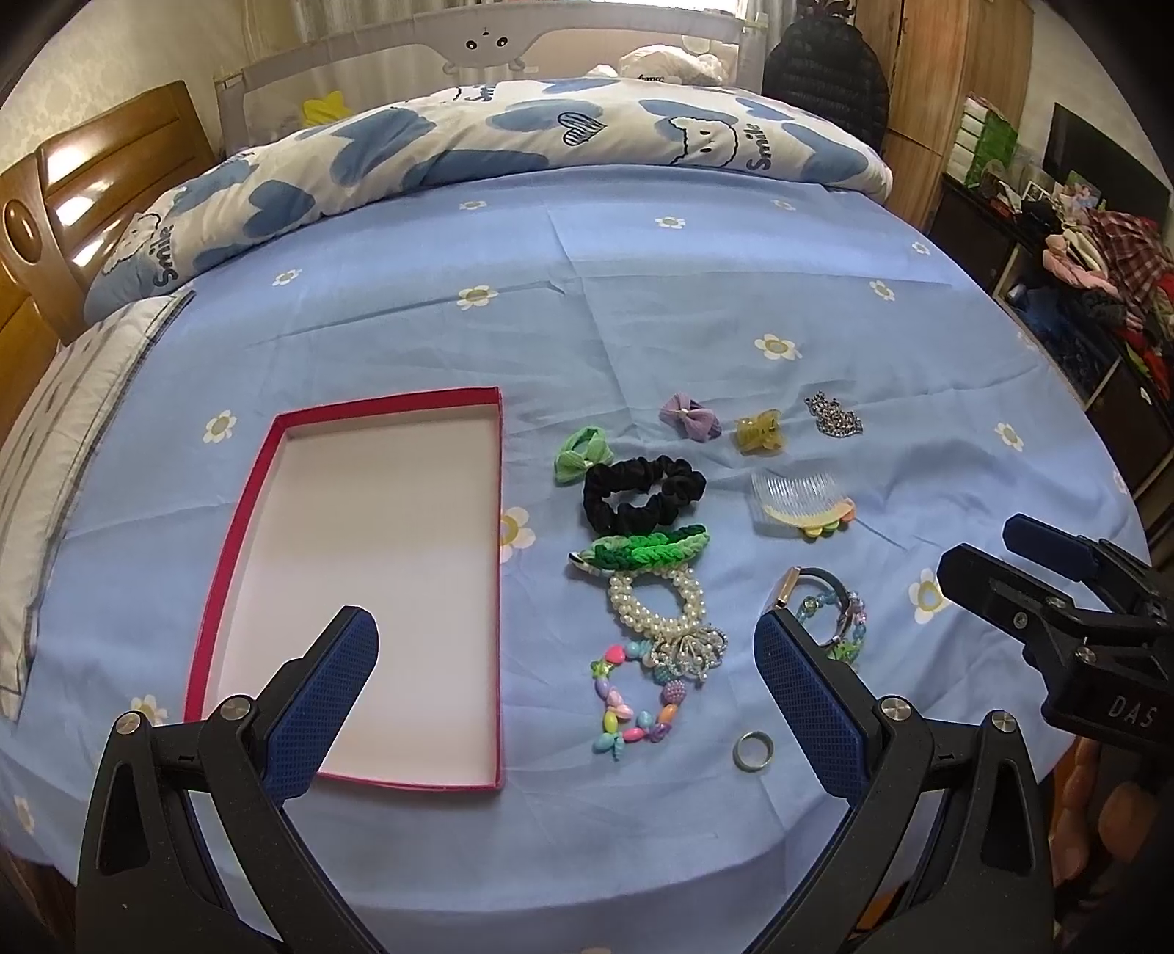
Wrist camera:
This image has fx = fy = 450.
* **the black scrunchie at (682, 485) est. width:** 8.1cm.
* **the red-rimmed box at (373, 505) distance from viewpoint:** 31.7cm.
